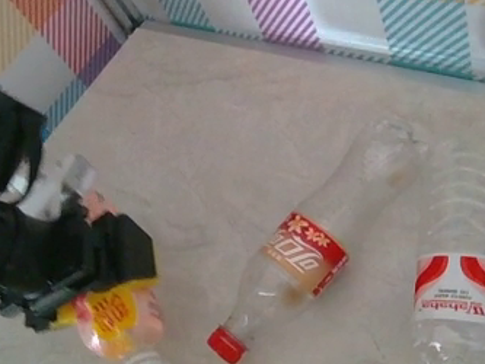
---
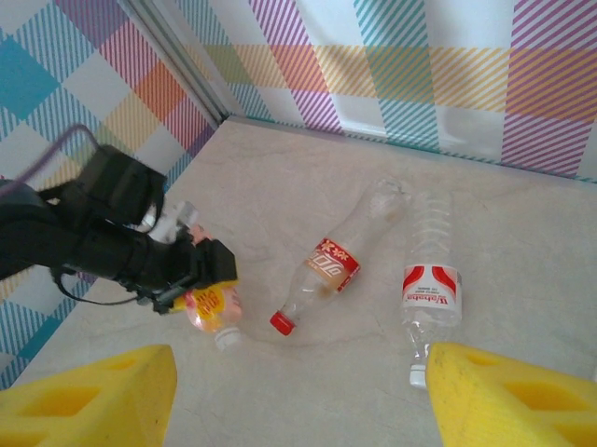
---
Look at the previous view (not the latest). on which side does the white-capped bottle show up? right
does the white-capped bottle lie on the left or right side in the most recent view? right
